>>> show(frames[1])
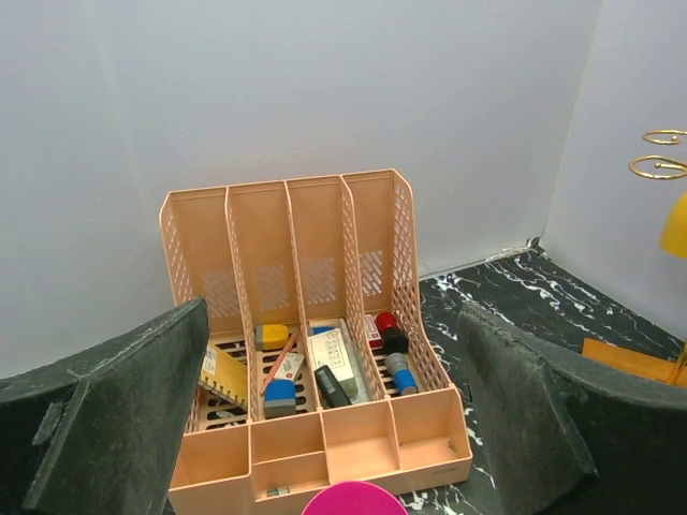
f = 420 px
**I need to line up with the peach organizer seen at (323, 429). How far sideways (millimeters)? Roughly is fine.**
left 12

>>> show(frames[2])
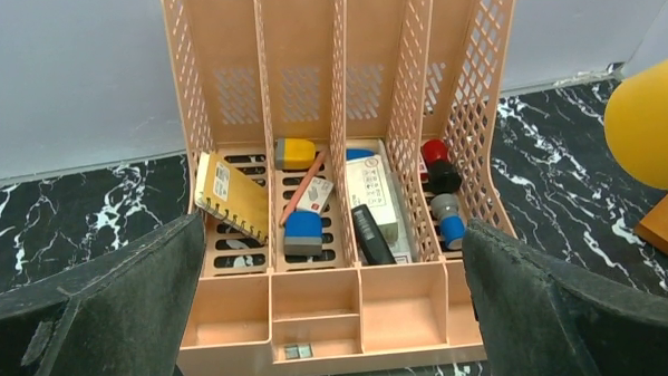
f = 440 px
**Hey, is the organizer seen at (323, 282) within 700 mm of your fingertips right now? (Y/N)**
Y

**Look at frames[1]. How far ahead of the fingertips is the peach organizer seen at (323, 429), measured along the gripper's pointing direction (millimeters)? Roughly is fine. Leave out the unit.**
73

